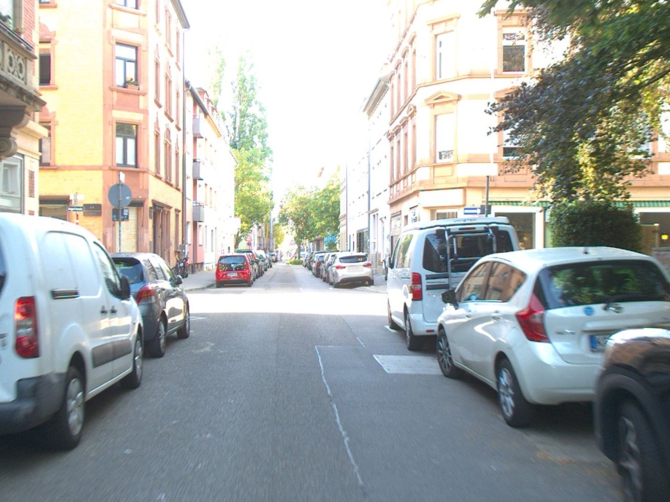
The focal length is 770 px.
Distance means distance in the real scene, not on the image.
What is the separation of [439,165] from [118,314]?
85.9ft

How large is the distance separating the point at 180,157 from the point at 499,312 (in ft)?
126

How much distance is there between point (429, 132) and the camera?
3303 centimetres

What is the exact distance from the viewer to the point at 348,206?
241 ft

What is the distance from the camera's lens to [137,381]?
8.57 meters

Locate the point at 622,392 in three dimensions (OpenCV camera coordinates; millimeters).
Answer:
(1787, 837, 4855)

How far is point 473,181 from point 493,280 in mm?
23927

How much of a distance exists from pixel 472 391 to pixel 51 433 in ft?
15.5

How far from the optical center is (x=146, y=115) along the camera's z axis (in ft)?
110

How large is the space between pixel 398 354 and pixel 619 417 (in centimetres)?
653

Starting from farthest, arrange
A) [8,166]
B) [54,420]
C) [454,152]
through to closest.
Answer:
[454,152]
[8,166]
[54,420]

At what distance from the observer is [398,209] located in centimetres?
4066

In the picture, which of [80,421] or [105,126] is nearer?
[80,421]

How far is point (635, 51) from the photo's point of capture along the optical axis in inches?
431

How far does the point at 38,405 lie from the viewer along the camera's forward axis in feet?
17.2

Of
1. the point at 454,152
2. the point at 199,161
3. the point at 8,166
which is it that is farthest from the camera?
the point at 199,161

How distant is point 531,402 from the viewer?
680 centimetres

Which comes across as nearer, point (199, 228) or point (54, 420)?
point (54, 420)

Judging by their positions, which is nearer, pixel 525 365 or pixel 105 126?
pixel 525 365

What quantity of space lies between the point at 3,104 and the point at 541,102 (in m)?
10.0

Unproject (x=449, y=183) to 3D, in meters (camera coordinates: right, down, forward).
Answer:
(4.73, -2.66, 32.08)

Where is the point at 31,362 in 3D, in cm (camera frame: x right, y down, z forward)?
(-209, 74, 522)

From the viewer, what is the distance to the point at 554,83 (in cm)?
1306
